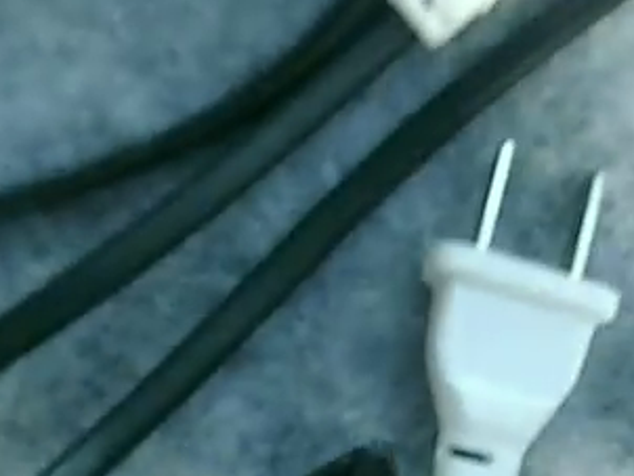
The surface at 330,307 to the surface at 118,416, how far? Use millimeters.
30
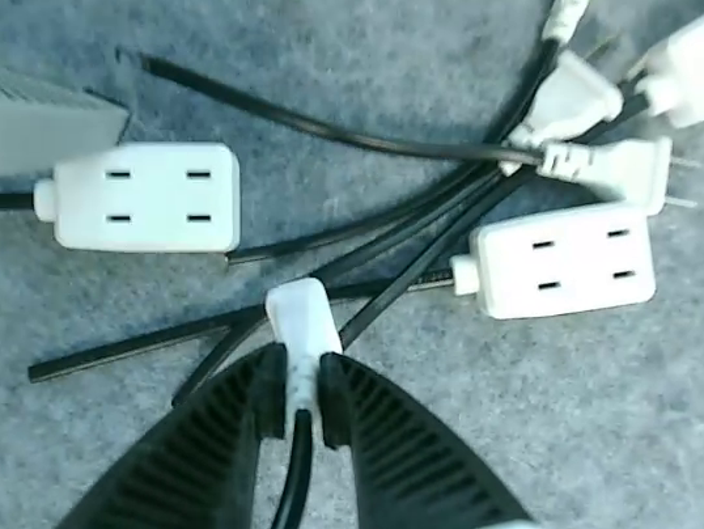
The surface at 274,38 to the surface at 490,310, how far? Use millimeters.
110
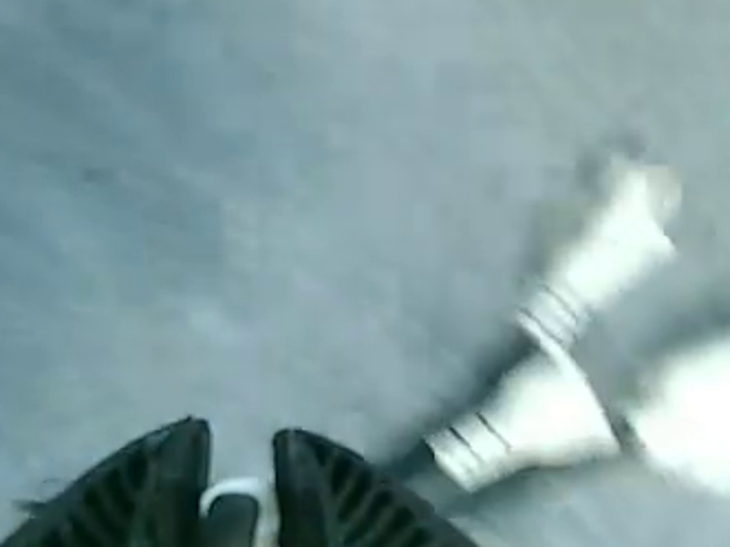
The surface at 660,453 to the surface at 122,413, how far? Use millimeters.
133
